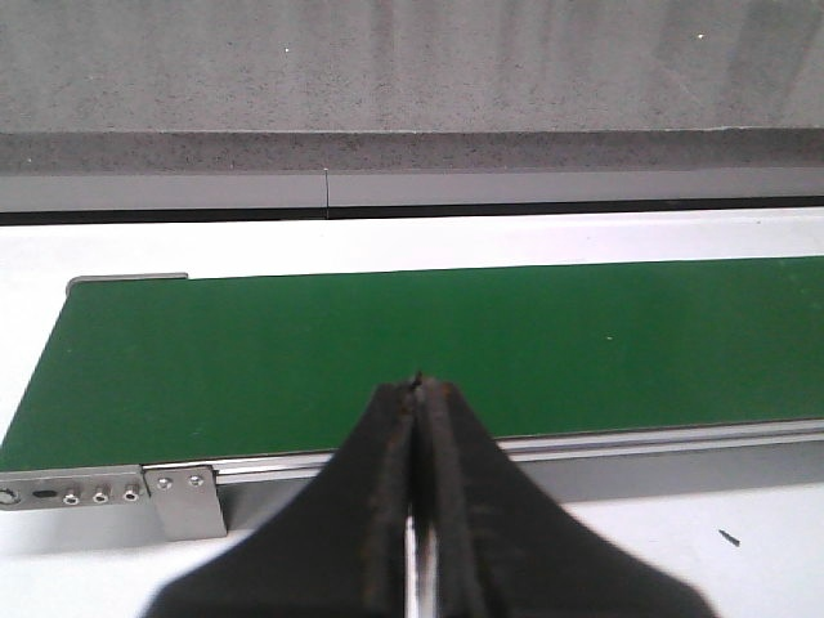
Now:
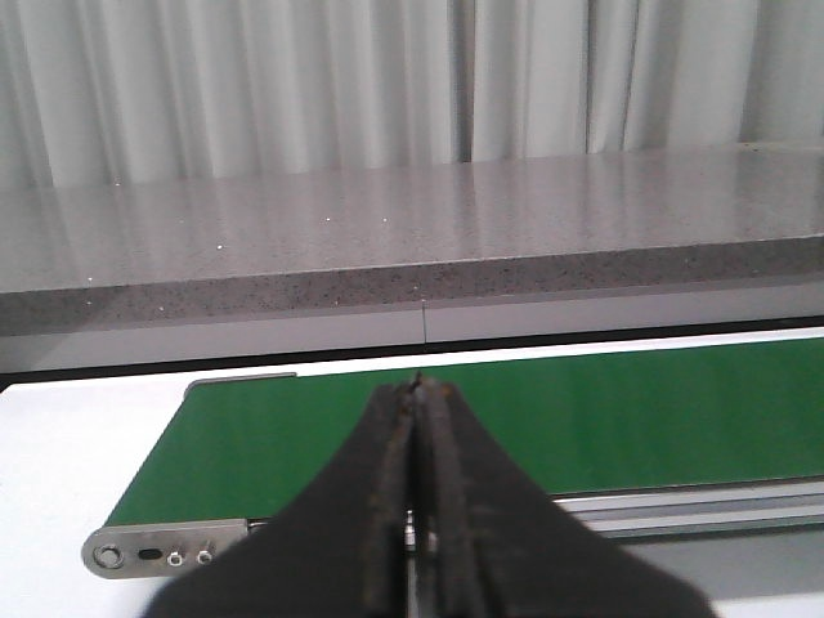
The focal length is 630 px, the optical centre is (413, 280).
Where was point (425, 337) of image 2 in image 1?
[326, 202]
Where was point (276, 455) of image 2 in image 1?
[169, 382]
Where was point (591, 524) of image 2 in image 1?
hidden
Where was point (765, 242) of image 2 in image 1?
[671, 132]
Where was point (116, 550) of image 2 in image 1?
[10, 491]
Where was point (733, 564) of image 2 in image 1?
[576, 470]
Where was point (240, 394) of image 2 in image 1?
[127, 297]
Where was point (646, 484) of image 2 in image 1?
[513, 430]
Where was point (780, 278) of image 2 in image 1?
[677, 166]
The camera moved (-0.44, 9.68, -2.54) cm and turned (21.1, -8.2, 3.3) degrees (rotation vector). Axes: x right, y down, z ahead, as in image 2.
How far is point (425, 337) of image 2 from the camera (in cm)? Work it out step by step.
Match in image 1: (326, 202)
Lens distortion: small
Corrected for the turn = (326, 202) rotated by (-21.1, 8.2, -3.3) degrees = (419, 440)
Parallax in y = 440 - 337 = 103 px
Pixels from centre = 440 - 280 = 160 px
Depth = (focal length × move down - pixels from centre × move ahead) / parallax = (630 × 9.68 - 160 × (-2.54)) / 103 = (6098.4 - (-406.4)) / 103 = 6504.8 / 103 = 63.2 cm
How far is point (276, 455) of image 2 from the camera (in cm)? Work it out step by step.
Match in image 1: (169, 382)
Lens distortion: small
Corrected for the turn = (169, 382) rotated by (-21.1, 8.2, -3.3) degrees = (256, 650)
Parallax in y = 650 - 455 = 195 px
Pixels from centre = 650 - 280 = 370 px
Depth = (focal length × move down - pixels from centre × move ahead) / parallax = (630 × 9.68 - 370 × (-2.54)) / 195 = (6098.4 - (-939.8)) / 195 = 7038.2 / 195 = 36.1 cm
